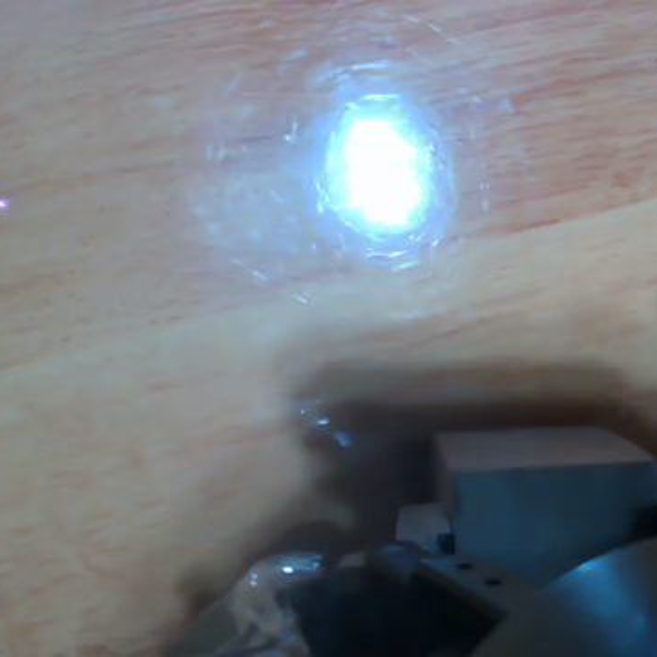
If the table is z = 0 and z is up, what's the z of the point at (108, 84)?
Around 0.0 centimeters
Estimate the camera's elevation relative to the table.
Around 23.6 centimeters
